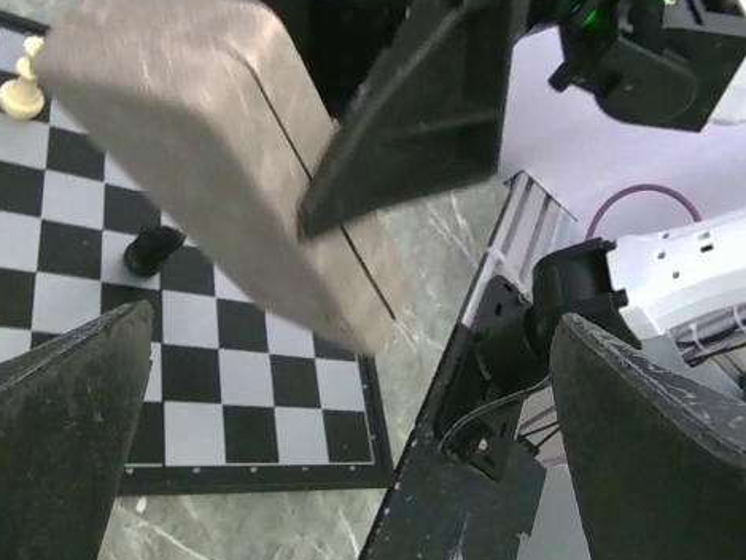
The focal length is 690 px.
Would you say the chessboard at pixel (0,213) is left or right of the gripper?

Left

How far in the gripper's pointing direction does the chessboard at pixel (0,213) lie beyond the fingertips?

173 millimetres

